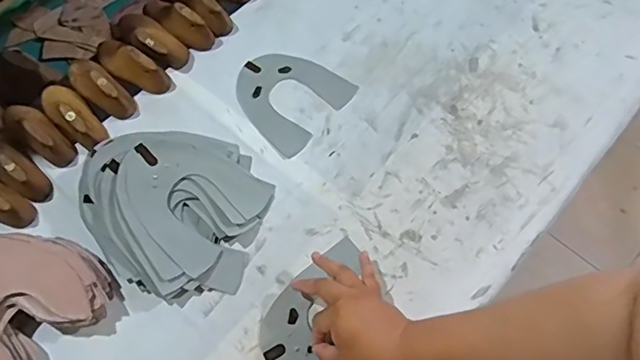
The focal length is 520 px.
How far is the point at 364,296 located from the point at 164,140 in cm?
33.0

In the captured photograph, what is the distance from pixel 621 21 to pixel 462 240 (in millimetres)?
459

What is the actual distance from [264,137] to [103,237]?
9.98 inches

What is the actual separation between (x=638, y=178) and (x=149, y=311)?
147.6 cm

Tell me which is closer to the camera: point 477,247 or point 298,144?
point 477,247

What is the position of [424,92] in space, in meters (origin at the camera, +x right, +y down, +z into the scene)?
(0.155, -0.129, 0.770)

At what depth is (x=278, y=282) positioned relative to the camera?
655mm

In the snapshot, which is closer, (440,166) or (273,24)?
(440,166)

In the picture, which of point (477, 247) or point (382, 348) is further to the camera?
point (477, 247)

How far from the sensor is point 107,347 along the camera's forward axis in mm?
634

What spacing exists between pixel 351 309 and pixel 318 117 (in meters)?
0.317

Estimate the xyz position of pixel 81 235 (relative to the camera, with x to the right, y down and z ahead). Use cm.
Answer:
(-32.3, 7.5, 70.5)

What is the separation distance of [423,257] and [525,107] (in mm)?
274

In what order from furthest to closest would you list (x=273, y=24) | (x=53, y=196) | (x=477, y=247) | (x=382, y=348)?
(x=273, y=24) → (x=53, y=196) → (x=477, y=247) → (x=382, y=348)

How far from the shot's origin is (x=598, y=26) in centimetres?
80.7

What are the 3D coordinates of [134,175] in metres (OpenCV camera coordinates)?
(-0.236, -0.006, 0.665)

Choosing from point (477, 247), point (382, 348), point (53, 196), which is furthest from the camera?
point (53, 196)

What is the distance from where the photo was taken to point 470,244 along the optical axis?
0.657 metres

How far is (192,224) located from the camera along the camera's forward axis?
2.198 ft

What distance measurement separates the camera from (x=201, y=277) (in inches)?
25.30

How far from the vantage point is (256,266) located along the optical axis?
2.188 ft

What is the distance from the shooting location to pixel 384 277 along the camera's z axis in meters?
0.651

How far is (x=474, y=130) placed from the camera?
2.415 feet
